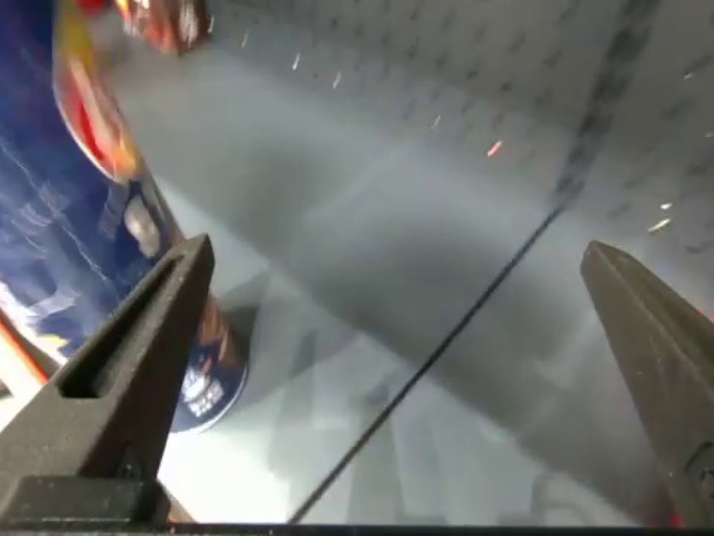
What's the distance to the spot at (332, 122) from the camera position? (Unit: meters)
0.432
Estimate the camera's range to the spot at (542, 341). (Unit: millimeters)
288
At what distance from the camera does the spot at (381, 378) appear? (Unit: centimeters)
27.4
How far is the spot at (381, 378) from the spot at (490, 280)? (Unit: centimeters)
10.2
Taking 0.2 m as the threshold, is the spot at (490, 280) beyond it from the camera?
yes
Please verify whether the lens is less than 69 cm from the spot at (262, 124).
yes
